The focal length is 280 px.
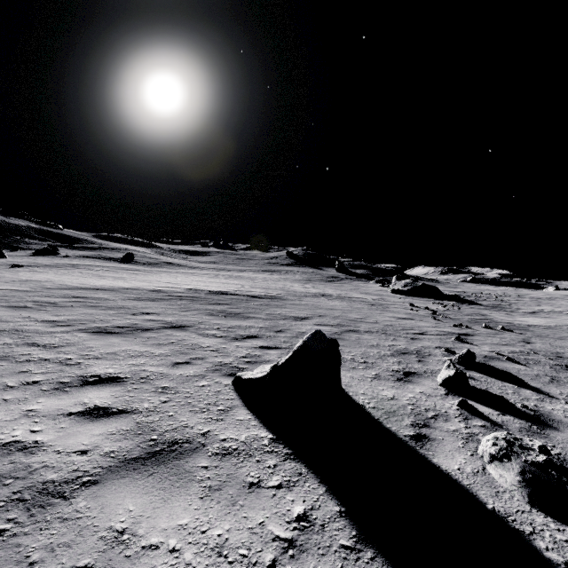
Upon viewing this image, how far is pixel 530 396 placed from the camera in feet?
18.5

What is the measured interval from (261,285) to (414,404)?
22.0 m

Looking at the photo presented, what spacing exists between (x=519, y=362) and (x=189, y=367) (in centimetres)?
902

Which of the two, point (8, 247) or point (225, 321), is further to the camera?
point (8, 247)

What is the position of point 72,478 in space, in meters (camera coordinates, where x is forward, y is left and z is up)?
(2.37, 1.77, -1.63)

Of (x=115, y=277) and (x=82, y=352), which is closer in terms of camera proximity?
(x=82, y=352)

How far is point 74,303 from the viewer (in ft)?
33.3

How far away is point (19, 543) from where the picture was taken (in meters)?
1.81

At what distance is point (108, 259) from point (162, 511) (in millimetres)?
47559

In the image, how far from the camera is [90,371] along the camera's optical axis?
4.59 m

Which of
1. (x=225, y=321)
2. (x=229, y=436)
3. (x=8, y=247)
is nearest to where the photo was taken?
(x=229, y=436)

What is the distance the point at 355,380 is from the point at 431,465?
2.41 meters

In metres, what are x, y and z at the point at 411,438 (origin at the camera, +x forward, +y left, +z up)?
(3.62, -1.62, -1.97)

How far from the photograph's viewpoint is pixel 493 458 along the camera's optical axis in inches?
123

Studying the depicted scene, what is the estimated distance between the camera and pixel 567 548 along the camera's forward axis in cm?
223

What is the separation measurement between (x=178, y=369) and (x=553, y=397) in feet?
24.2

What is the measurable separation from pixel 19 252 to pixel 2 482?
49684mm

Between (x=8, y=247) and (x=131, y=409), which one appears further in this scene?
(x=8, y=247)

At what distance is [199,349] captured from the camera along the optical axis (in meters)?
6.43

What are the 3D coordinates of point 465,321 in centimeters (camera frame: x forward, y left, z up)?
(1527, -976, -203)

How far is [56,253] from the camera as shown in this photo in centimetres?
4009

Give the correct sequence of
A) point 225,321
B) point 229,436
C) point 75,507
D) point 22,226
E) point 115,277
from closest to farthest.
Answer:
point 75,507
point 229,436
point 225,321
point 115,277
point 22,226

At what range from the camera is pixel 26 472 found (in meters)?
2.38
